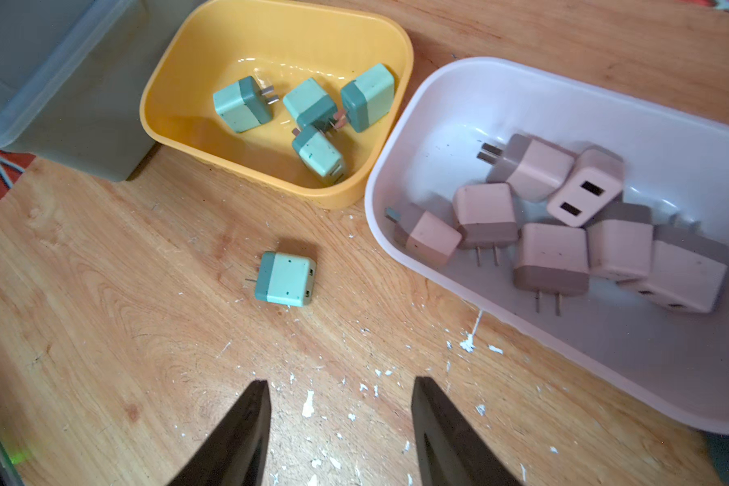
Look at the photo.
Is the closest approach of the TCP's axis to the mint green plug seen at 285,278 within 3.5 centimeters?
No
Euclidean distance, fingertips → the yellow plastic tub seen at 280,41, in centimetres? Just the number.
33.4
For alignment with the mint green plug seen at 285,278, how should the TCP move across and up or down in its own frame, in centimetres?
left 4.9 / down 4.7
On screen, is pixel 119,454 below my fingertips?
Yes
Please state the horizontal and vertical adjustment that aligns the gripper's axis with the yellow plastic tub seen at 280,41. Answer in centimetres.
left 7.0 / up 13.4
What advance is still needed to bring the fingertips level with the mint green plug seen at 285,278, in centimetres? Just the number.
13.4
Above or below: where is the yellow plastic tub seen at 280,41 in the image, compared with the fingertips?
Above
